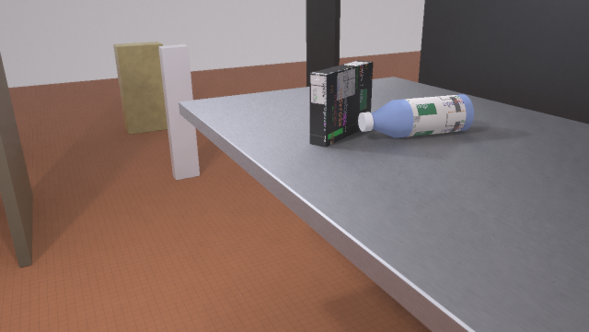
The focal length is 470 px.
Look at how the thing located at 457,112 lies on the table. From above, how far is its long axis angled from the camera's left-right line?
16°
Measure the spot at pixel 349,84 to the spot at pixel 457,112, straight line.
182 mm
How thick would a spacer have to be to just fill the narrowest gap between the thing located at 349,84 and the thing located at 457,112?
17 mm
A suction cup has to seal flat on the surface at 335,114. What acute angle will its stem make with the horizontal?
0°
